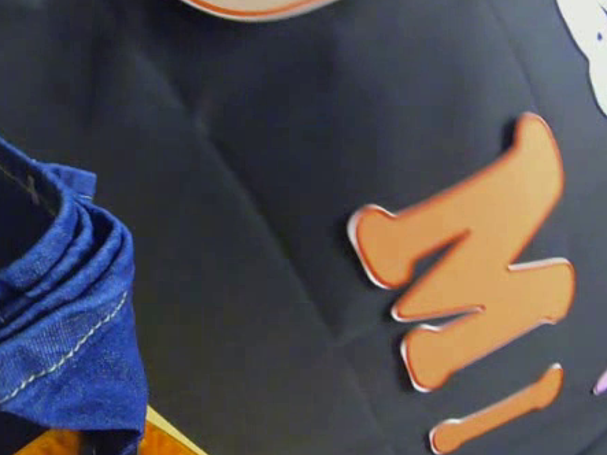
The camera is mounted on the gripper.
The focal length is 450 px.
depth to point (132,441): 98 mm
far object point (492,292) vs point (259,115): point (492,292)
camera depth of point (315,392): 655 mm
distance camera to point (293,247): 542 mm
